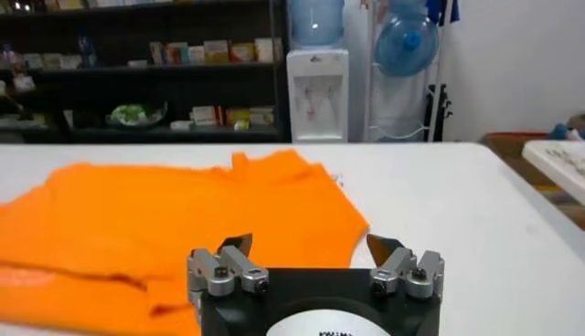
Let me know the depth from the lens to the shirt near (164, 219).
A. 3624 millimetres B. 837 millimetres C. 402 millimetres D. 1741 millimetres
C.
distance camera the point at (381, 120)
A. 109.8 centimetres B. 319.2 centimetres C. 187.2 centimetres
C.
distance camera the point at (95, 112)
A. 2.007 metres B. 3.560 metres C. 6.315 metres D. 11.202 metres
A.
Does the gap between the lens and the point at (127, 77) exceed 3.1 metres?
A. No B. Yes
A.
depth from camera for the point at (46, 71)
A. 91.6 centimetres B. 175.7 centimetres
B.
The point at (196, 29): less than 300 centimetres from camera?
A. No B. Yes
B.
